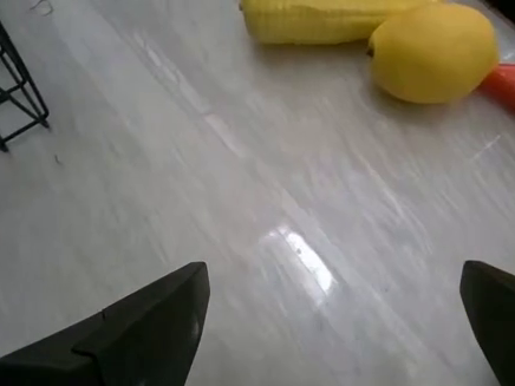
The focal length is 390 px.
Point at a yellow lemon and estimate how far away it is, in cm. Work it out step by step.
Pixel: (432, 45)
Opposite edges: (373, 61), (497, 45)
Apparent size = √((497 − 373)² + (61 − 45)²) = 125 px
True size ≈ 6.5 cm
Depth = focal length × true size ÷ apparent size = 390 × 6.5 ÷ 125 = 20.3 cm
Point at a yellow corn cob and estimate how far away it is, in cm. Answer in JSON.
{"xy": [284, 21], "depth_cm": 22.2}
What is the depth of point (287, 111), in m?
0.238
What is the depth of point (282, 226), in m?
0.213
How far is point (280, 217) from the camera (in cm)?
21.5
